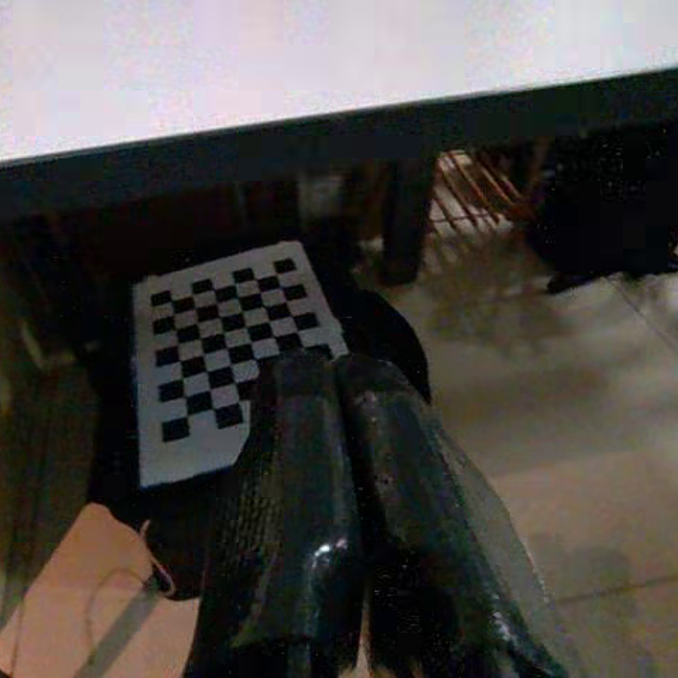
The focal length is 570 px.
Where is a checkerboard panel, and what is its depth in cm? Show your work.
Position in the image: (229, 353)
Edge pixels: (133, 387), (342, 330)
Size in pixels = sqrt((342 - 133)**2 + (387 - 330)**2) = 217 px
True size ~ 28.3 cm
Distance = focal length * true size / size in pixels = 570 * 28.3 / 217 = 74.3 cm
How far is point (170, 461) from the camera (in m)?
0.651
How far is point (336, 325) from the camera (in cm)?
77.0
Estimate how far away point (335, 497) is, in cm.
6.2
